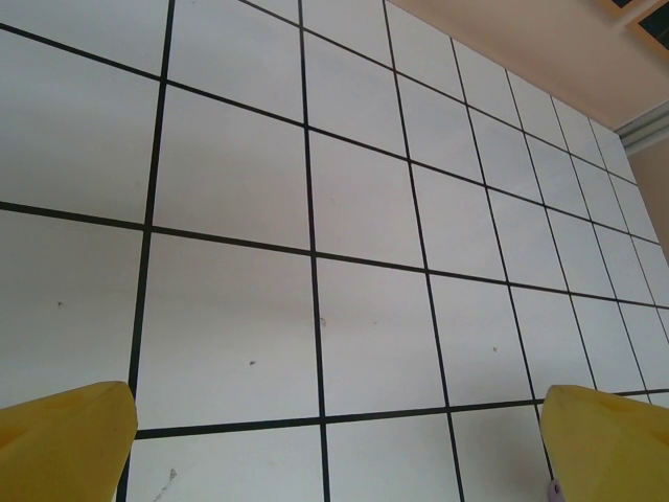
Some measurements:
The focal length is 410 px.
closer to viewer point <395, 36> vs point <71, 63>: Point <71, 63>.
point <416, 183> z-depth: 0.35 meters.
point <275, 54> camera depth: 0.31 meters.
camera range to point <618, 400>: 0.08 meters.
